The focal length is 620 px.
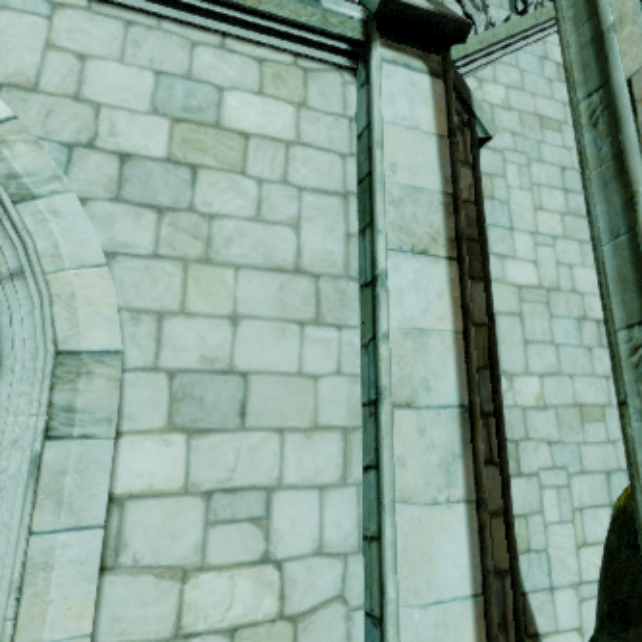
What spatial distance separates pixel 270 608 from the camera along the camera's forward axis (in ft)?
12.2

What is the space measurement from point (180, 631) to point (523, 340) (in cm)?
429

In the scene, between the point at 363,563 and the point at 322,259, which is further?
the point at 322,259

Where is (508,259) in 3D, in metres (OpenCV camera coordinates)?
(2.10, -0.70, 6.63)

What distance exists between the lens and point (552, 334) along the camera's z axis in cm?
661

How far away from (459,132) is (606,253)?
4021 mm

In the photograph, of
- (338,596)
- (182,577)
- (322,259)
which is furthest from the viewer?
(322,259)

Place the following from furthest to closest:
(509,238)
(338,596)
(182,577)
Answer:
(509,238)
(338,596)
(182,577)

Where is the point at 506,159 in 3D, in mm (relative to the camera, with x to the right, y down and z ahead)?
(2223, -1953, 6969)

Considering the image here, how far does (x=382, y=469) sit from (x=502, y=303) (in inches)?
131

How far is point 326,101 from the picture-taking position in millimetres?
4596

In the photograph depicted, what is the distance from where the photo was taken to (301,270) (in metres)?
4.22

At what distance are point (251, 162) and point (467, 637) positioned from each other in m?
3.23

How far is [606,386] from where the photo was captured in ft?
22.0

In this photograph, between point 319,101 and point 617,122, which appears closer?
point 617,122

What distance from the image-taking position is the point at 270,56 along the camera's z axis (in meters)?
4.51

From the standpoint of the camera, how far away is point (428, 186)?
4.34 meters

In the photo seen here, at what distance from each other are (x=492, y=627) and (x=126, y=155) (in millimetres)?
3590

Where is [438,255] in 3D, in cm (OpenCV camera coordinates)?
(84, -47, 424)

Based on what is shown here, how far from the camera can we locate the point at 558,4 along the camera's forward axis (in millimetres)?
2550

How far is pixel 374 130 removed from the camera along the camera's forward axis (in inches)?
168

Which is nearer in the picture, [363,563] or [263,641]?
[263,641]

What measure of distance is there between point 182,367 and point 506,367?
3.67 m
